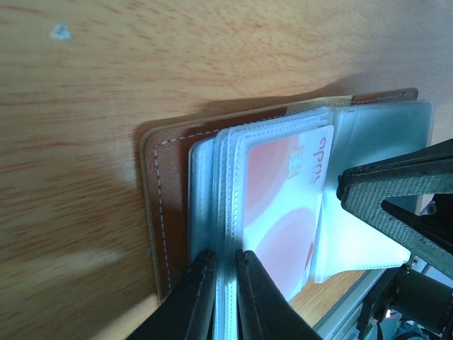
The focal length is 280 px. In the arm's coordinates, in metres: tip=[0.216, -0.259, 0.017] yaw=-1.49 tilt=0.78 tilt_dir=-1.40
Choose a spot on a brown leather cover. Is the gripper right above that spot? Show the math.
Brown leather cover: at (165, 145)
Spot straight below the gripper: (226, 266)
Gap right in the image ≈ -0.016 m
Gap up in the image ≈ 0.045 m
Image right, in the arm's axes = (cos(yaw), sin(yaw)) = (cos(-1.49), sin(-1.49)) = (0.081, -0.997)
Image up, in the arm's axes = (-sin(yaw), cos(yaw)) = (0.997, 0.081)
Move = gap right × image right + gap up × image up = -0.016 × (0.081, -0.997) + 0.045 × (0.997, 0.081) = (0.044, 0.020) m
New position = tip + move = (0.216, -0.259) + (0.044, 0.020) = (0.260, -0.239) m
Distance to move = √(0.044² + 0.020²) = 0.048 m
Lined up (within 0.02 m)? 0.048 ≥ 0.02, so no
